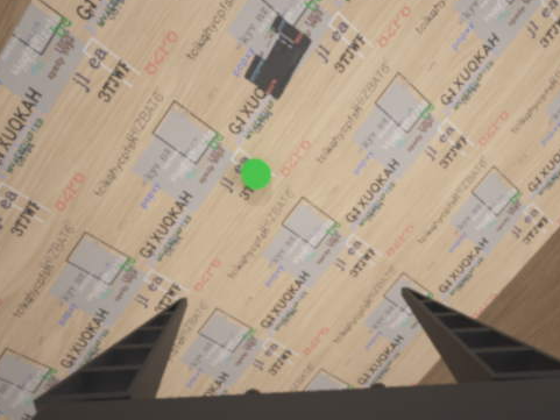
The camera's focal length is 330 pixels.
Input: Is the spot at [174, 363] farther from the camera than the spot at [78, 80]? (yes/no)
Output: Yes.
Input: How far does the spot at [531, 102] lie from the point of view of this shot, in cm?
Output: 49.9 cm.
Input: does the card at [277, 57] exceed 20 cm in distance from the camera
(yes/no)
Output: Yes.
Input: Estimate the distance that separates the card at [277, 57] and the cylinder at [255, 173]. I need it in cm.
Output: 15.2 cm.
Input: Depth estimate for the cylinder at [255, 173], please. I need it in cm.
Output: 43.4 cm.
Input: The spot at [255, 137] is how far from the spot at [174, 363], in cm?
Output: 37.1 cm.
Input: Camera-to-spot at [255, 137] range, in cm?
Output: 44.7 cm.
